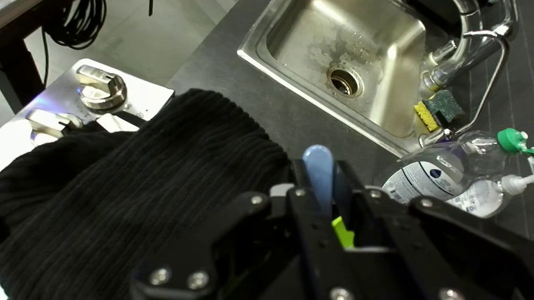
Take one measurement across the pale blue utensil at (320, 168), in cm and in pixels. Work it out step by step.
Real span ≈ 3.3 cm
Opposite edges: (313, 145), (332, 204)
Apparent span = √((332 − 313)² + (204 − 145)²) = 62 px
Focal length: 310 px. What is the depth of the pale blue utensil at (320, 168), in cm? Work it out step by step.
Distance from the camera = focal length × real span / apparent span = 310 × 3.3 / 62 = 16.5 cm
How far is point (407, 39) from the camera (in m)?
0.899
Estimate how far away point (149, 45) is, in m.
1.485
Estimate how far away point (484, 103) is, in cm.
53.1
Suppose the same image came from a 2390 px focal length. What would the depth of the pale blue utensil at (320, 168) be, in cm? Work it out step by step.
Distance from the camera = focal length × real span / apparent span = 2390 × 3.3 / 62 = 127.2 cm
